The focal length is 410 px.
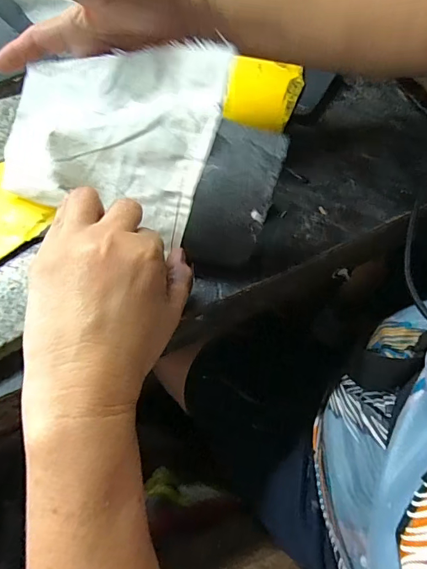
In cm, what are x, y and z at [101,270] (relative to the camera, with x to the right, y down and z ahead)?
(-5.8, -0.9, 21.3)

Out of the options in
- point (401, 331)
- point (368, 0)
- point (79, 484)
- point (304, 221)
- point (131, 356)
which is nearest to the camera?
point (79, 484)

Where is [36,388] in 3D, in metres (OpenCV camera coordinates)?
(-0.087, 0.049, 0.208)

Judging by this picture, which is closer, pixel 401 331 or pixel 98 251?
pixel 98 251

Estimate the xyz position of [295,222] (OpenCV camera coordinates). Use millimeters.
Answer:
(69, -54, 335)

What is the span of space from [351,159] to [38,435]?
32.2cm

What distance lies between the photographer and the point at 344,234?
33.2 cm

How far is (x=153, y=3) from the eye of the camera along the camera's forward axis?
0.248 meters

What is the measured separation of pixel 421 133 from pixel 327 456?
31.4cm

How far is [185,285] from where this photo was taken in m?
0.261

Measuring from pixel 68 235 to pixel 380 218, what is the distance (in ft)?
0.821

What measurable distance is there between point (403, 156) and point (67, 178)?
0.297m

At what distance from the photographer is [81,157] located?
0.940ft

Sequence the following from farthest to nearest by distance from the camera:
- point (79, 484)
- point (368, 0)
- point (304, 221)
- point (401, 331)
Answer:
point (401, 331)
point (304, 221)
point (368, 0)
point (79, 484)

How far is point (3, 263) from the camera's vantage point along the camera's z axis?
298mm

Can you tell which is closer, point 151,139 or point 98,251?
point 98,251

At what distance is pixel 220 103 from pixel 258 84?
14.0cm

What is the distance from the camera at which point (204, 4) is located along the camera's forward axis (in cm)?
25.7

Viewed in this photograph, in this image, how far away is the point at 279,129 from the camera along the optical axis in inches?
14.44

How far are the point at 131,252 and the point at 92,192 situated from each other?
0.175ft

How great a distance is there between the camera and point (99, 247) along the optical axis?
216 millimetres

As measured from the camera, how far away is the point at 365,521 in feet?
1.073

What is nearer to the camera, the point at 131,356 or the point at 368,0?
the point at 131,356
